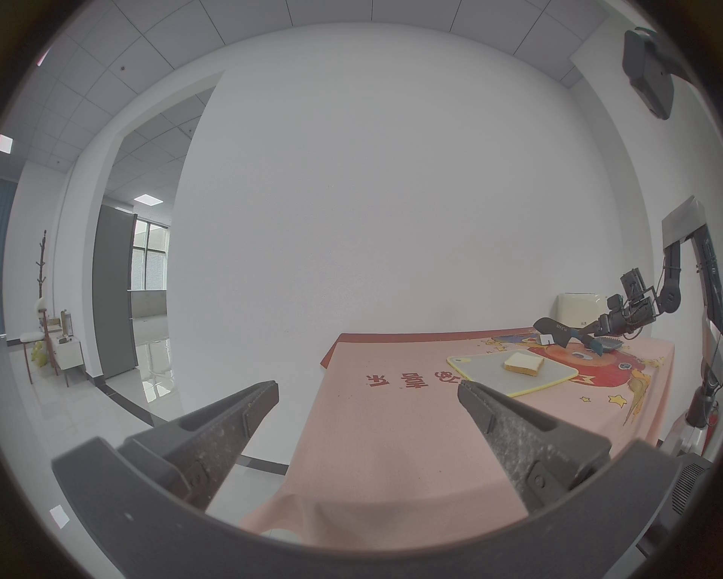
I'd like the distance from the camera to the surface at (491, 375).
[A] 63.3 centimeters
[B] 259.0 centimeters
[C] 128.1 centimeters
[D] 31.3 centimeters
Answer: D
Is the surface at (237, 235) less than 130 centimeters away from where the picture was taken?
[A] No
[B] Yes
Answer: B
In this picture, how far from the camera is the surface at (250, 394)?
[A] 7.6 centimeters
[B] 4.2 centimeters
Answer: A
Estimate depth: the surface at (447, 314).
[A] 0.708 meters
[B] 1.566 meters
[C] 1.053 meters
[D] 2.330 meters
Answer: A
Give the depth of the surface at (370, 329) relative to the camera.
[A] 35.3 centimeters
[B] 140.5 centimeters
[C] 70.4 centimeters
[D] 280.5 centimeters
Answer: C
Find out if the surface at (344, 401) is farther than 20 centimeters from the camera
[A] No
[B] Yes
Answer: B
